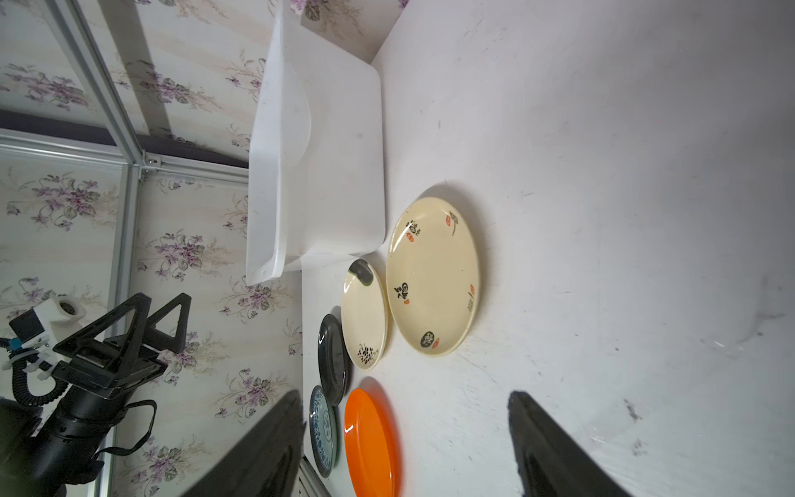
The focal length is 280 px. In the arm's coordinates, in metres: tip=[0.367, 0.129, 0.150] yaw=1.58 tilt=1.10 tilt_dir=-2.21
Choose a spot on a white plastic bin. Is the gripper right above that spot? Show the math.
White plastic bin: at (316, 152)
Going straight down, the gripper lands at: (594, 345)
Offset right in the picture ≈ -0.232 m
Offset up in the picture ≈ 0.174 m
Picture right, in the arm's axes = (cos(yaw), sin(yaw)) = (cos(1.58), sin(1.58)) = (-0.009, 1.000)
Picture up, in the arm's axes = (-sin(yaw), cos(yaw)) = (-1.000, -0.009)
Move = offset right × picture right + offset up × picture up = -0.232 × (-0.009, 1.000) + 0.174 × (-1.000, -0.009) = (-0.172, -0.234) m
New position = tip + move = (0.367, 0.129) + (-0.172, -0.234) = (0.195, -0.105) m
Distance to move = √((-0.172)² + (-0.234)²) = 0.290 m
Lined up (within 0.02 m)? 0.290 ≥ 0.02, so no
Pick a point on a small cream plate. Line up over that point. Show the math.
Small cream plate: at (432, 259)
Going straight down, the gripper lands at: (594, 345)
Offset right in the picture ≈ -0.155 m
Offset up in the picture ≈ 0.056 m
Picture right, in the arm's axes = (cos(yaw), sin(yaw)) = (cos(1.58), sin(1.58)) = (-0.009, 1.000)
Picture up, in the arm's axes = (-sin(yaw), cos(yaw)) = (-1.000, -0.009)
Move = offset right × picture right + offset up × picture up = -0.155 × (-0.009, 1.000) + 0.056 × (-1.000, -0.009) = (-0.055, -0.156) m
New position = tip + move = (0.367, 0.129) + (-0.055, -0.156) = (0.312, -0.027) m
Distance to move = √((-0.055)² + (-0.156)²) = 0.165 m
Lined up to begin with (within 0.02 m)? 0.165 ≥ 0.02, so no
